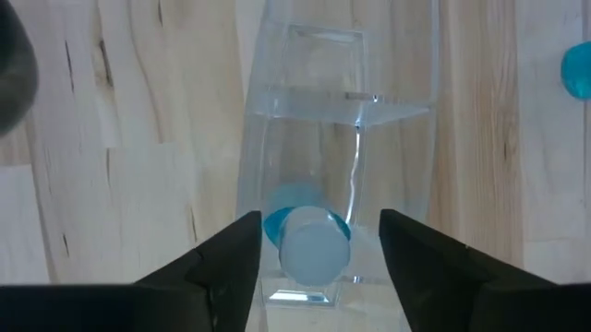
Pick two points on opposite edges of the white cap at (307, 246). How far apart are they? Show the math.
True size ≈ 2.1 cm
Edges: (281, 246), (349, 246)
Size in pixels = 349 - 281 = 68 px
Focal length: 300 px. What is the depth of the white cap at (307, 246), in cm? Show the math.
Depth = focal length × true size / size in pixels = 300 × 2.1 / 68 = 9.3 cm
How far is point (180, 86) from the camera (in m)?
0.179
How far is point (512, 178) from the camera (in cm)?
19.6
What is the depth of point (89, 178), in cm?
18.0
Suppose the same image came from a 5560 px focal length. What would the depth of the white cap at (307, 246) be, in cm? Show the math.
Depth = focal length × true size / size in pixels = 5560 × 2.1 / 68 = 171.7 cm
